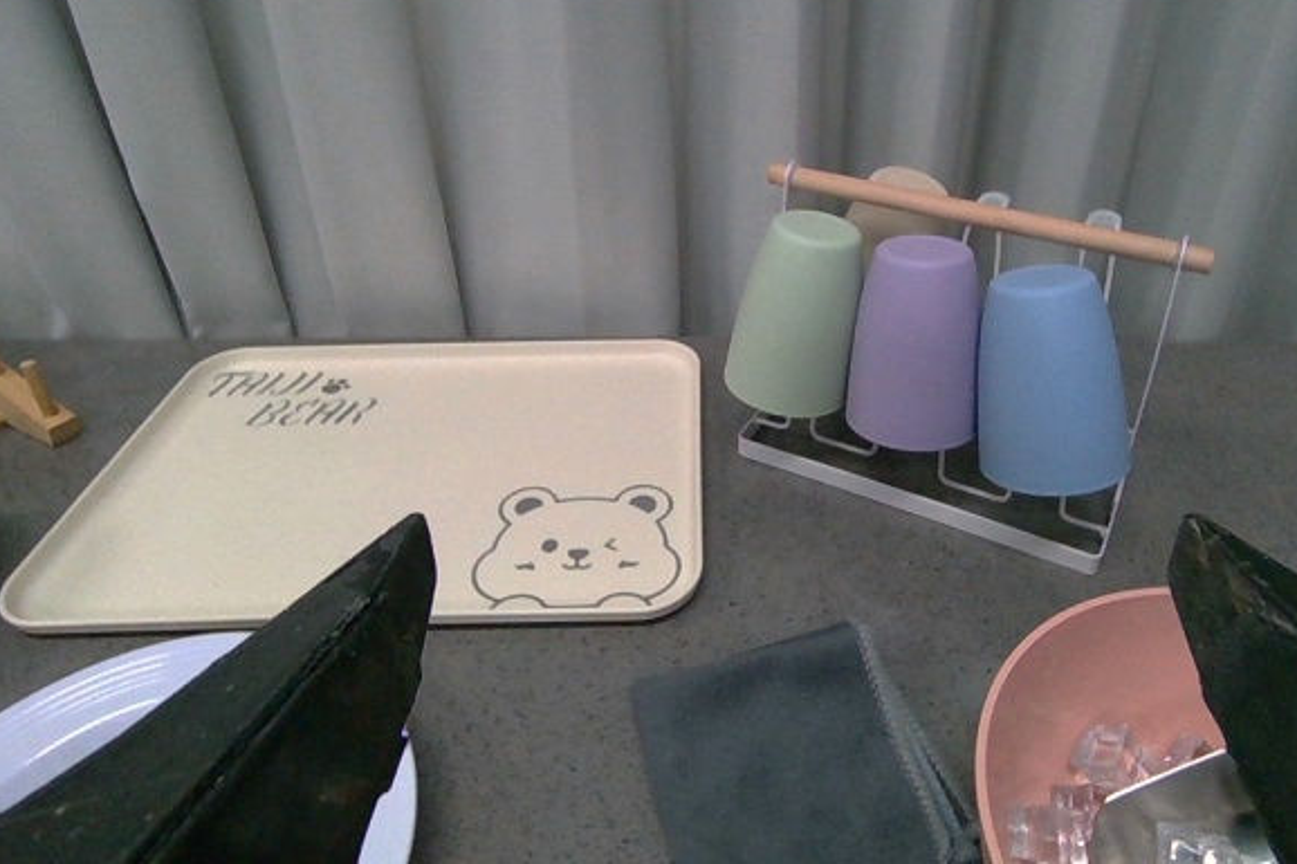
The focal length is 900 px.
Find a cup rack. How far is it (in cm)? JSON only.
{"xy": [943, 488], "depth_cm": 55.4}
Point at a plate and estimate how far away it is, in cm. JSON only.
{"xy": [54, 728], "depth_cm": 39.1}
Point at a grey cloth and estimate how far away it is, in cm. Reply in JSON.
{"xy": [788, 752], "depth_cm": 39.5}
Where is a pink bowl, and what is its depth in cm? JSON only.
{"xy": [1107, 660], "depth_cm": 36.1}
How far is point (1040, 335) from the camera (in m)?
0.45
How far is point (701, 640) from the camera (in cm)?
46.0
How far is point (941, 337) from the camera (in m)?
0.48
